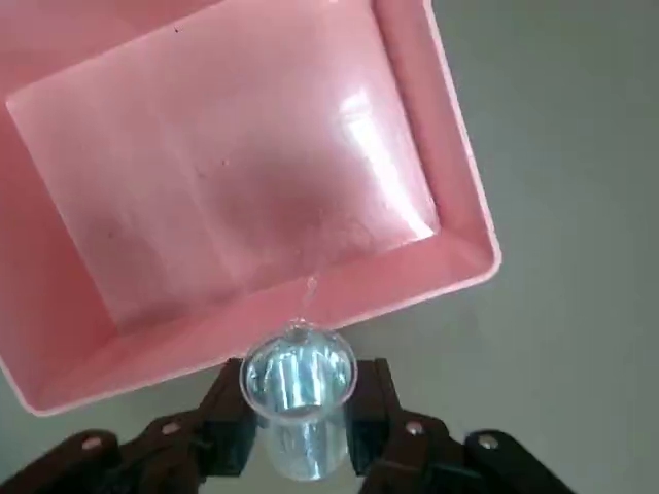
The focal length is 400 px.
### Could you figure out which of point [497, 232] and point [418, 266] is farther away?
point [497, 232]

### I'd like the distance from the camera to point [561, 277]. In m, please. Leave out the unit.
0.331

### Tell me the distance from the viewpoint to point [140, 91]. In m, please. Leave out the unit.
0.311

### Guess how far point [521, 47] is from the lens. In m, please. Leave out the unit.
0.293

